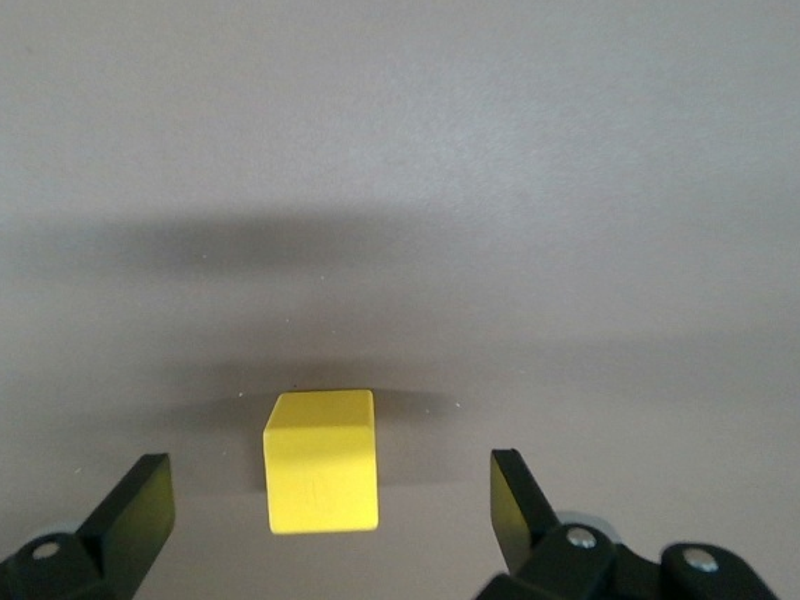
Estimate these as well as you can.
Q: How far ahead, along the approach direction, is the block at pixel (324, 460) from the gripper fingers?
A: approximately 0.083 meters
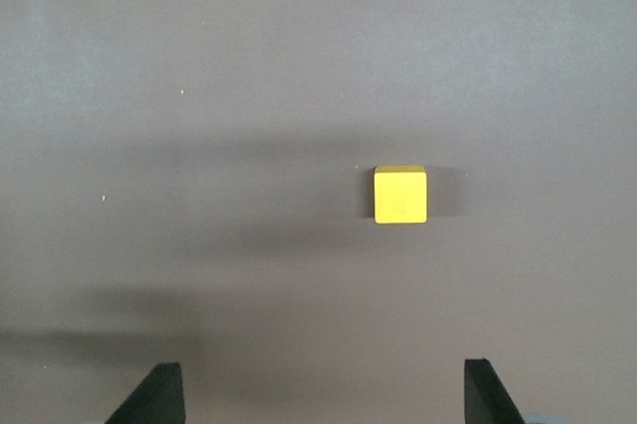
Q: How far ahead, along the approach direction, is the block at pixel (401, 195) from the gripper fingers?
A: approximately 0.307 meters
